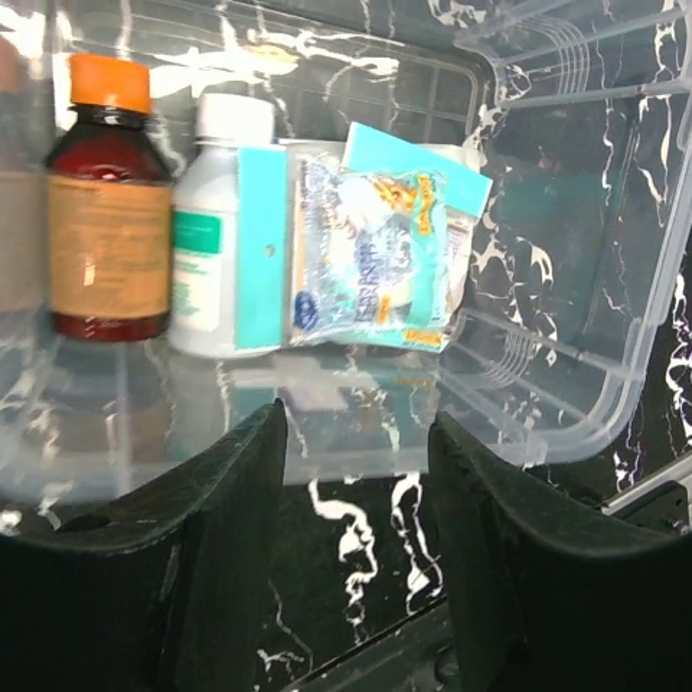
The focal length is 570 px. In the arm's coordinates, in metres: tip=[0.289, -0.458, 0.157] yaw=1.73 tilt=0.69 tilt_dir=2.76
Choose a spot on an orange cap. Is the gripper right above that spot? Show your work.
Orange cap: at (104, 80)
Where the gripper would land: (269, 335)
Offset right in the image ≈ -0.052 m
Offset up in the image ≈ 0.093 m
Image right, in the arm's axes = (cos(yaw), sin(yaw)) = (cos(1.73), sin(1.73)) = (-0.159, 0.987)
Image up, in the arm's axes = (-sin(yaw), cos(yaw)) = (-0.987, -0.159)
Move = offset right × image right + offset up × image up = -0.052 × (-0.159, 0.987) + 0.093 × (-0.987, -0.159) = (-0.084, -0.066) m
Target = tip + move = (0.289, -0.458) + (-0.084, -0.066) = (0.205, -0.524) m
Distance to move = √((-0.084)² + (-0.066)²) = 0.107 m
Lined up (within 0.02 m)? 0.107 ≥ 0.02, so no
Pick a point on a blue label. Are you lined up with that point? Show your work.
Blue label: at (306, 306)
Where the gripper would land: (269, 335)
Offset right in the image ≈ 0.016 m
Offset up in the image ≈ 0.011 m
Image right, in the arm's axes = (cos(yaw), sin(yaw)) = (cos(1.73), sin(1.73)) = (-0.159, 0.987)
Image up, in the arm's axes = (-sin(yaw), cos(yaw)) = (-0.987, -0.159)
Move = offset right × image right + offset up × image up = 0.016 × (-0.159, 0.987) + 0.011 × (-0.987, -0.159) = (-0.013, 0.014) m
Target = tip + move = (0.289, -0.458) + (-0.013, 0.014) = (0.276, -0.444) m
Distance to move = √((-0.013)² + 0.014²) = 0.019 m
Lined up (within 0.02 m)? 0.019 < 0.02, so yes
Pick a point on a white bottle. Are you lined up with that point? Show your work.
White bottle: at (232, 121)
Where the gripper would land: (269, 335)
Offset right in the image ≈ -0.009 m
Offset up in the image ≈ 0.081 m
Image right, in the arm's axes = (cos(yaw), sin(yaw)) = (cos(1.73), sin(1.73)) = (-0.159, 0.987)
Image up, in the arm's axes = (-sin(yaw), cos(yaw)) = (-0.987, -0.159)
Move = offset right × image right + offset up × image up = -0.009 × (-0.159, 0.987) + 0.081 × (-0.987, -0.159) = (-0.079, -0.022) m
Target = tip + move = (0.289, -0.458) + (-0.079, -0.022) = (0.210, -0.480) m
Distance to move = √((-0.079)² + (-0.022)²) = 0.082 m
Lined up (within 0.02 m)? 0.082 ≥ 0.02, so no
